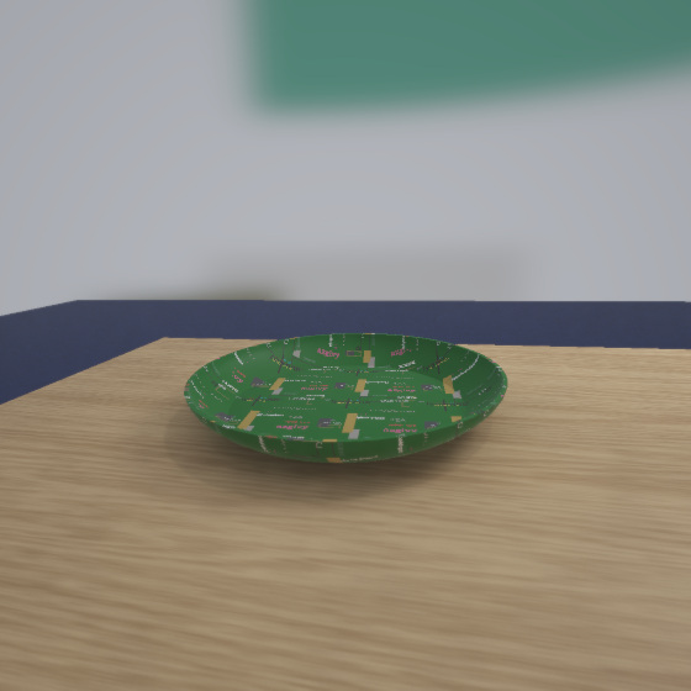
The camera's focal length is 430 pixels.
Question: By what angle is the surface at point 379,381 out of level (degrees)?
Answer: 0 deg.

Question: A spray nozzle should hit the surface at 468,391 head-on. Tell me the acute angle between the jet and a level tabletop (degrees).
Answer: 55 deg.

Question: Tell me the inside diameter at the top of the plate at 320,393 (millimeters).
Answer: 211 mm.

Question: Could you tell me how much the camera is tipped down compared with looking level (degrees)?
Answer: 15 deg.

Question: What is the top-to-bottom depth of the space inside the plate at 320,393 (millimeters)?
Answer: 24 mm.

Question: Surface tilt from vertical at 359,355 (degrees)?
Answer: 52 deg.

